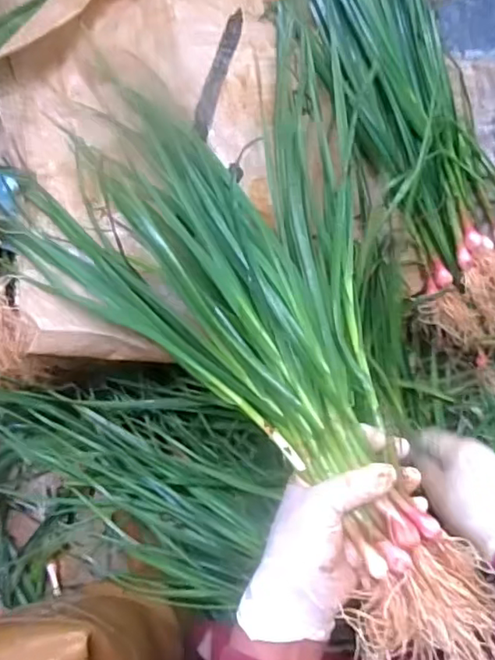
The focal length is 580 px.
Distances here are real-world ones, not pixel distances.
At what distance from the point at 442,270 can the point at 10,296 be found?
0.442m

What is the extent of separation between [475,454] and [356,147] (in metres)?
0.312

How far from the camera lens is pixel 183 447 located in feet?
2.135

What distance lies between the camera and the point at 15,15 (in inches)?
22.78

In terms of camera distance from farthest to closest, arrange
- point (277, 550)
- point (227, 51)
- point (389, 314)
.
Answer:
point (389, 314) > point (227, 51) > point (277, 550)

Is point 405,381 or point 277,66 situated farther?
point 405,381

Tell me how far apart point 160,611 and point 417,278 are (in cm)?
40.4

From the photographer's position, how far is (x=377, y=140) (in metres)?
0.572

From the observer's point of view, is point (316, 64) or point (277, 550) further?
point (316, 64)

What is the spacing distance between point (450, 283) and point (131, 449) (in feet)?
1.247

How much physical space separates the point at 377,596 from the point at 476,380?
37.7 cm

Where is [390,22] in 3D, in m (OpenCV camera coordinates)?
(0.148, -0.319, 0.575)

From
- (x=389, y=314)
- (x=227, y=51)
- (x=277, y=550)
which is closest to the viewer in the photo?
(x=277, y=550)

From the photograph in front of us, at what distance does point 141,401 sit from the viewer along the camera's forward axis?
660mm

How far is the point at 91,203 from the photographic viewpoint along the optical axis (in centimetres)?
59.7

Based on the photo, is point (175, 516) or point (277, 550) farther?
point (175, 516)

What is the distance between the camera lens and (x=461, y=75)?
574 mm

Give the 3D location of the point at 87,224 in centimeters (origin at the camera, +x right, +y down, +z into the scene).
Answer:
(-16.4, -11.0, 59.6)

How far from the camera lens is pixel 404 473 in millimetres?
402

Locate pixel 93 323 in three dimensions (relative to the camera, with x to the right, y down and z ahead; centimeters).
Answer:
(-15.0, -0.8, 57.2)

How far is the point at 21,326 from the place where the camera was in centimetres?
57.5

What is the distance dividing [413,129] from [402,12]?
125 millimetres

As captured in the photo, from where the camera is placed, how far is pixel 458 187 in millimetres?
590
